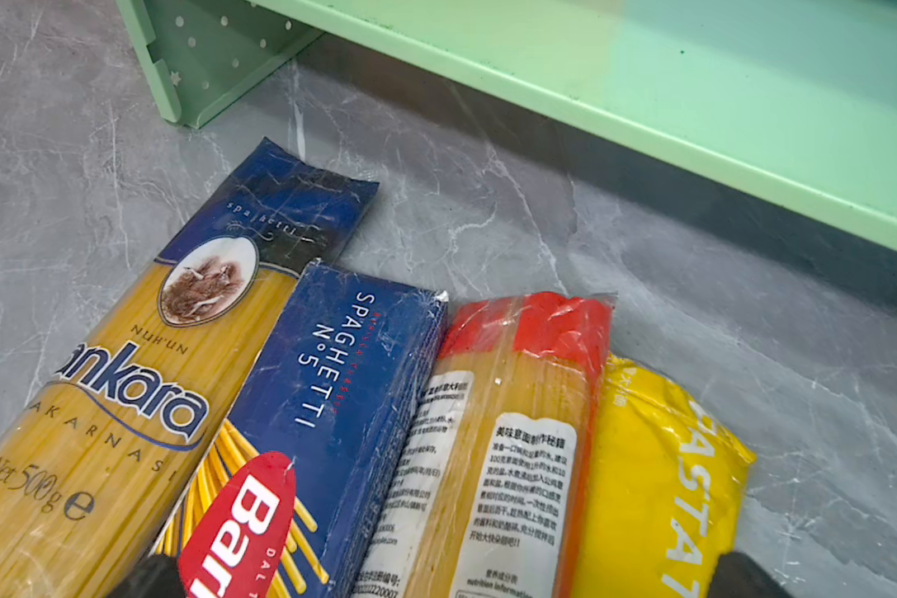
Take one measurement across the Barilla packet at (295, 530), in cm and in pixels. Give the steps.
Real size: about 6.8 cm
Edges: (187, 492), (362, 554)
Size in the image = sqrt((362 - 187)^2 + (554 - 492)^2) = 186 px
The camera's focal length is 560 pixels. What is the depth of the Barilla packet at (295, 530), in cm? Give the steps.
Depth = focal length * real size / size in the image = 560 * 6.8 / 186 = 20.5 cm
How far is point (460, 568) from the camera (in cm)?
18.8
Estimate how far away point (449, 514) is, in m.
0.205
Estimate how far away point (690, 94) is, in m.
0.222
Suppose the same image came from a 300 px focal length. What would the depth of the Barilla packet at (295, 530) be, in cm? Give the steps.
Depth = focal length * real size / size in the image = 300 * 6.8 / 186 = 11.0 cm
